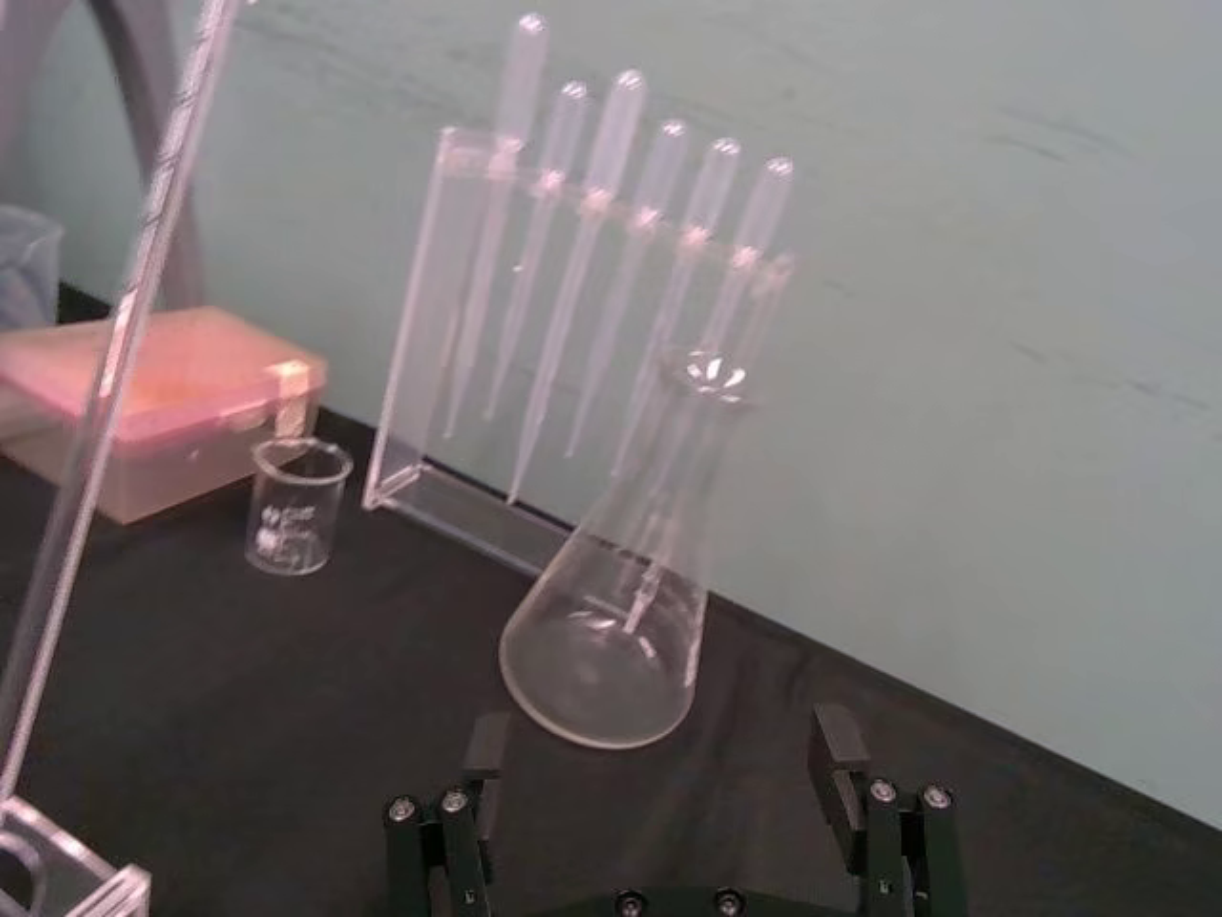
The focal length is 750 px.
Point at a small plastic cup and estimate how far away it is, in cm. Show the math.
Position in the image: (302, 472)
Endpoints: (294, 576), (303, 439)
Apparent span = sqrt((303 - 294)^2 + (576 - 439)^2) = 137 px
Actual span: about 6.1 cm
Distance from the camera = focal length * actual span / apparent span = 750 * 6.1 / 137 = 33.4 cm
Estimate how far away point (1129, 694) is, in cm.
62.0
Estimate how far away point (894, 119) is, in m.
0.545
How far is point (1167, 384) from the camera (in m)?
0.543
